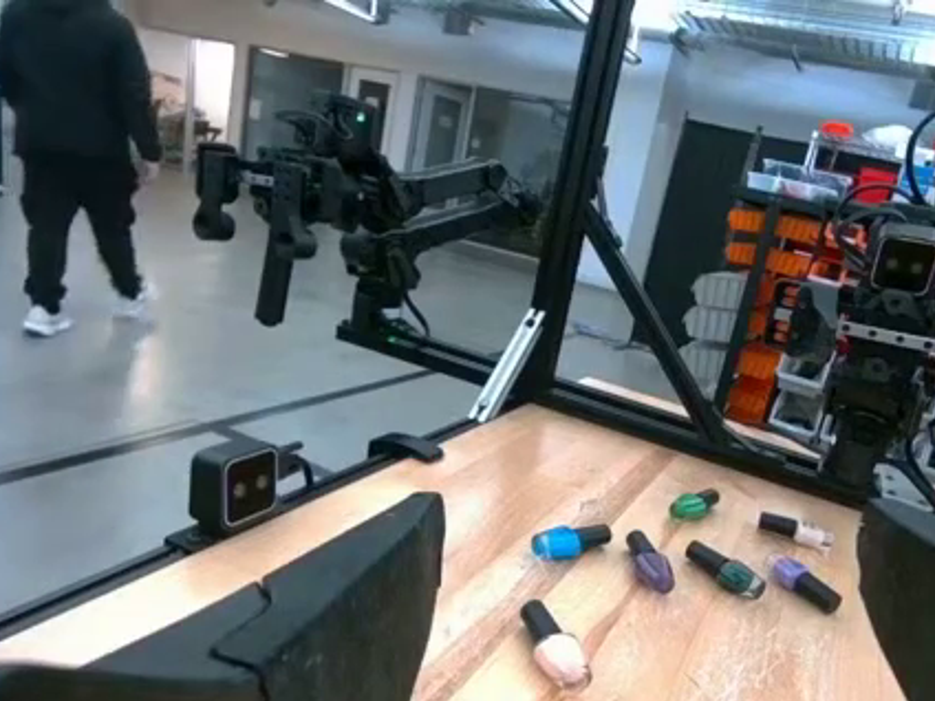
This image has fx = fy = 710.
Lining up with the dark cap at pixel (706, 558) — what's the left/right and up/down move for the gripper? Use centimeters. 8.6 centimetres to the right, 24.0 centimetres down
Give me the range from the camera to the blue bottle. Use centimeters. 49.4 centimetres
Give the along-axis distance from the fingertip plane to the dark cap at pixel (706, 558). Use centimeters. 35.5 centimetres
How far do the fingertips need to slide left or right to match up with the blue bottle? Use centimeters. 2.3 centimetres to the left
